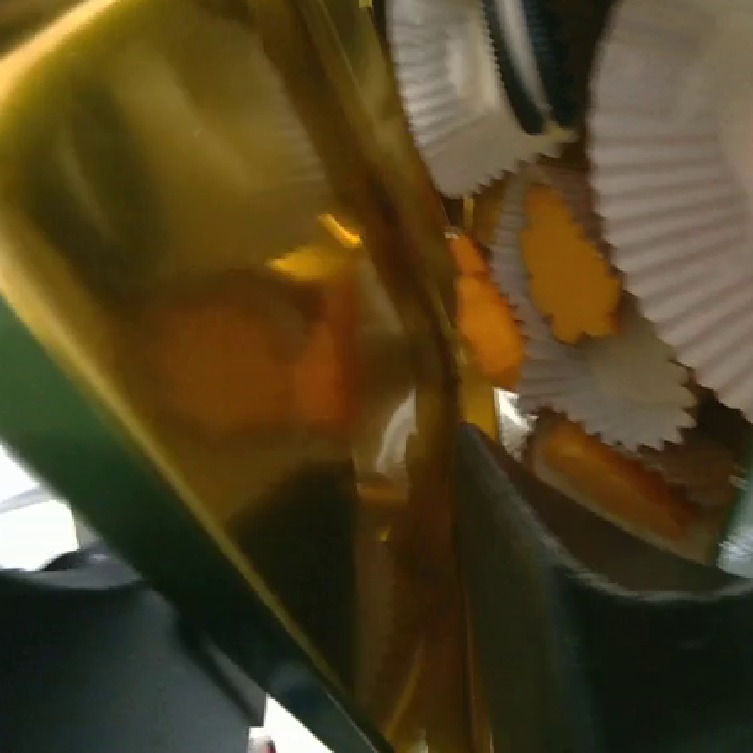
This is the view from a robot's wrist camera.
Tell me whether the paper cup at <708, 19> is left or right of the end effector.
I'd say right.
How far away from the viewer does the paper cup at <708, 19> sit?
4.4 inches or so.
